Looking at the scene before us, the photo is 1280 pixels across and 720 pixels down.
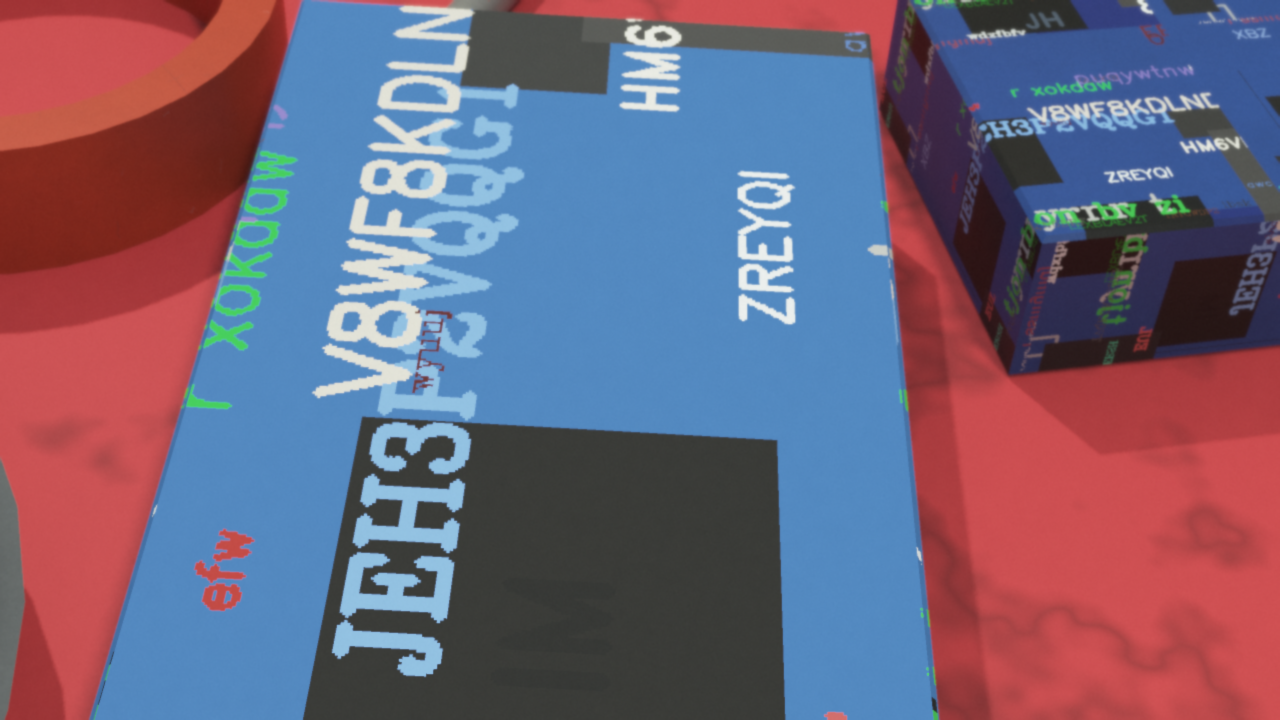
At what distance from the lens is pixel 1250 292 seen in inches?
11.35

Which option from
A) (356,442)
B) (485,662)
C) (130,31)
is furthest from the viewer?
(130,31)

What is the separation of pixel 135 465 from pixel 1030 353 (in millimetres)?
134

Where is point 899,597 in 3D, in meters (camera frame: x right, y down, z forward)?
(0.029, 0.027, 0.213)

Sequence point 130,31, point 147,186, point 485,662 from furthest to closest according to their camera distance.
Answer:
point 130,31, point 147,186, point 485,662

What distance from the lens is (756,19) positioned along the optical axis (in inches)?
14.16

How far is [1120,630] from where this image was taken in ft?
0.839

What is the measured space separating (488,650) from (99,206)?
126mm

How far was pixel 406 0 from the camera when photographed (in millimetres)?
359

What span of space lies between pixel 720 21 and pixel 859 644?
17.9 centimetres

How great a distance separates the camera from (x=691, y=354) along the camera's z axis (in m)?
0.240

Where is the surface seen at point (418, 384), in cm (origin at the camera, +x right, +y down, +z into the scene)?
(-2.8, 0.3, 23.4)

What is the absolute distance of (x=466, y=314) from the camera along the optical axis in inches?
9.59

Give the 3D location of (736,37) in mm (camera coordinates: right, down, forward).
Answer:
(15, -50, 293)

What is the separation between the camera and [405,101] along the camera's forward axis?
0.907 feet

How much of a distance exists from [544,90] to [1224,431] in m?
0.115

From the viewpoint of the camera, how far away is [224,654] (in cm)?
20.3

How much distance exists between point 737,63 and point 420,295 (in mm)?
71

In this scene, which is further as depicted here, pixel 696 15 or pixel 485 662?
pixel 696 15

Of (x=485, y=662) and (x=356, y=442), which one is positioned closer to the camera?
(x=485, y=662)

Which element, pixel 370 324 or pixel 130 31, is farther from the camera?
pixel 130 31

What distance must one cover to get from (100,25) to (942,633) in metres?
0.196

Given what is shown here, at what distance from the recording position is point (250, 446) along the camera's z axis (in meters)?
0.225
